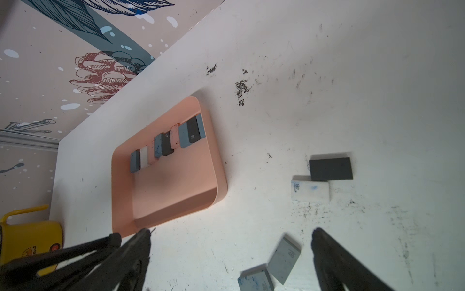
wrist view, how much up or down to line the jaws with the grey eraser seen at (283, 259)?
Down by 12.8 centimeters.

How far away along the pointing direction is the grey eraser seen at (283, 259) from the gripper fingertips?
6.2 centimeters.

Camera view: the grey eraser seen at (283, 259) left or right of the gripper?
Right.

